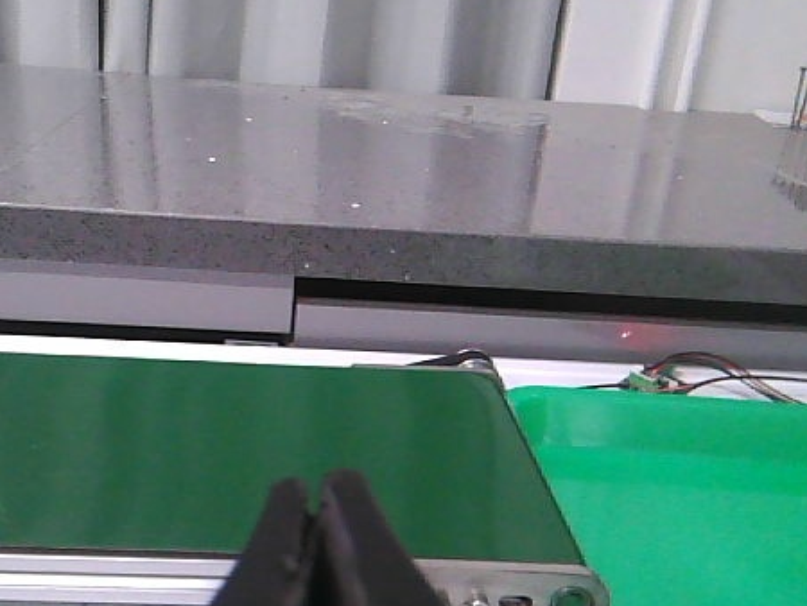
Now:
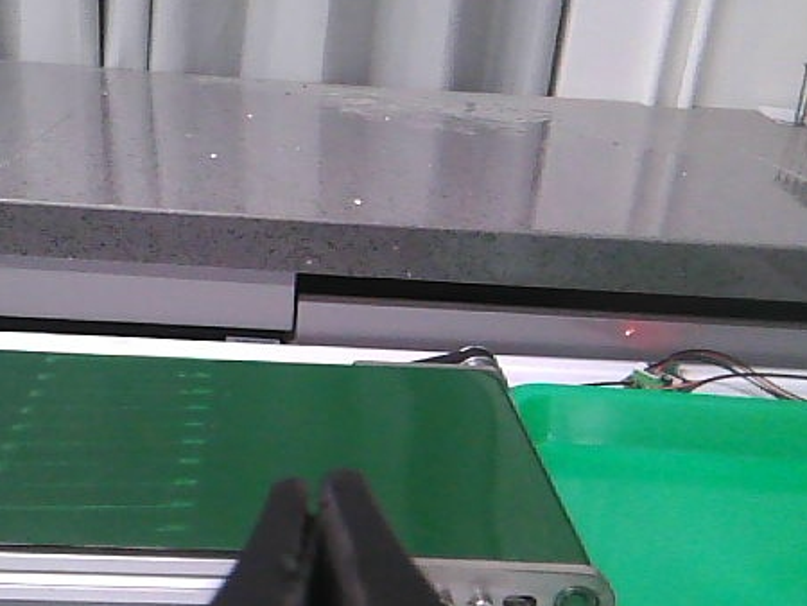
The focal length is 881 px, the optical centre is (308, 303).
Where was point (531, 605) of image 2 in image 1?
[527, 605]
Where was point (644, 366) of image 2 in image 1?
[640, 369]
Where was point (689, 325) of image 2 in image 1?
[686, 328]
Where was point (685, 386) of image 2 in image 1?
[681, 388]
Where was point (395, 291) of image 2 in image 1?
[393, 294]
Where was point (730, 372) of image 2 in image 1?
[726, 374]
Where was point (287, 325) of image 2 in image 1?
[286, 328]
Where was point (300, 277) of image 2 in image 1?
[298, 280]
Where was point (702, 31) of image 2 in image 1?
[698, 35]
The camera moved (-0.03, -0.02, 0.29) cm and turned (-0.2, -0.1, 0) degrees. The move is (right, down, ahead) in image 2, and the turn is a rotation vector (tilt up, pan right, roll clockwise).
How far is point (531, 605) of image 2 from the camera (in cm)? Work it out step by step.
In image 1: (527, 605)
Lens distortion: small
Corrected for the turn = (527, 605) rotated by (0.2, 0.1, 0) degrees = (528, 602)
Disparity in x = 528 - 531 = -3 px, too small to triangulate
Depth by eye ≈ 31.6 cm
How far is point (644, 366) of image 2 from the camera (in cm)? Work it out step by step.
In image 1: (640, 369)
Lens distortion: small
Corrected for the turn = (640, 369) rotated by (0.2, 0.1, 0) degrees = (642, 366)
Disparity in x = 642 - 644 = -2 px, too small to triangulate
Depth by eye ≈ 63.9 cm
